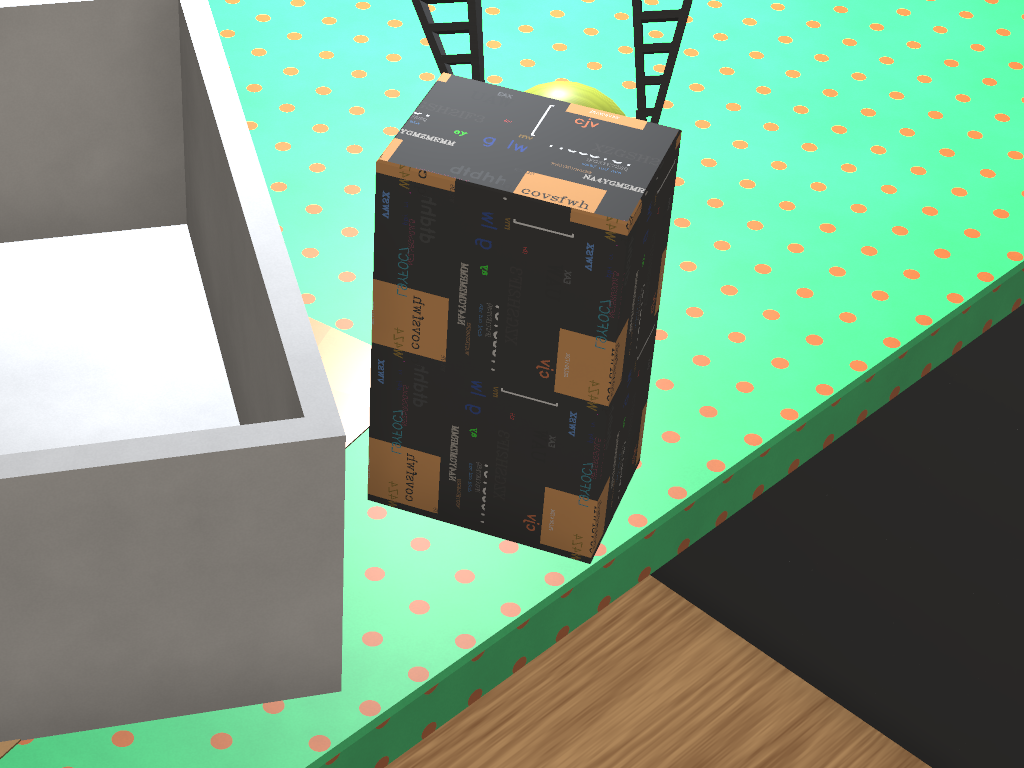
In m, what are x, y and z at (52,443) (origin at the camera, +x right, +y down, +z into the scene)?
(-0.181, 0.023, 0.887)

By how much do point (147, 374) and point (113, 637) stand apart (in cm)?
19.4

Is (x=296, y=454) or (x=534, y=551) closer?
(x=296, y=454)

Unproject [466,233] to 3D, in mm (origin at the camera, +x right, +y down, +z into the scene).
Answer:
(-16, -52, 781)

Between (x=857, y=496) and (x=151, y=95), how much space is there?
108.0 cm

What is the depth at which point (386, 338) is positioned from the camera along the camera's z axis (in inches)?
32.38

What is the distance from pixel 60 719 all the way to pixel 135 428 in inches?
6.29

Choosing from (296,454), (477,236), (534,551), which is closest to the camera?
(296,454)

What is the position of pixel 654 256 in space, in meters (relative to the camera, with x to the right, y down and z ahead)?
(0.052, -0.046, 0.816)

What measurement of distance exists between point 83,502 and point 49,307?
0.260 meters

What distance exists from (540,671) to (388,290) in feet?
4.241

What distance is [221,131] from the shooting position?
0.855 meters

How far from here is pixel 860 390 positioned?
95.8 centimetres

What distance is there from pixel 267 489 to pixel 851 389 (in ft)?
1.040

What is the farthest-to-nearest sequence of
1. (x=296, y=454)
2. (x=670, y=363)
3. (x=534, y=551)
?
(x=670, y=363) → (x=534, y=551) → (x=296, y=454)

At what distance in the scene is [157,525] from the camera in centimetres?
72.5

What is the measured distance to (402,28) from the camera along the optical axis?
1156 millimetres

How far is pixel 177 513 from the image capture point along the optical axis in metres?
0.724

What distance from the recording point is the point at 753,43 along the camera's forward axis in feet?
3.824

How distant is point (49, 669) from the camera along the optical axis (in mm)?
754

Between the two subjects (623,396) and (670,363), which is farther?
(670,363)

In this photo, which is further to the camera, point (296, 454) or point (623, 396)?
point (623, 396)

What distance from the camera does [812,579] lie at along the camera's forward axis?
6.579 feet
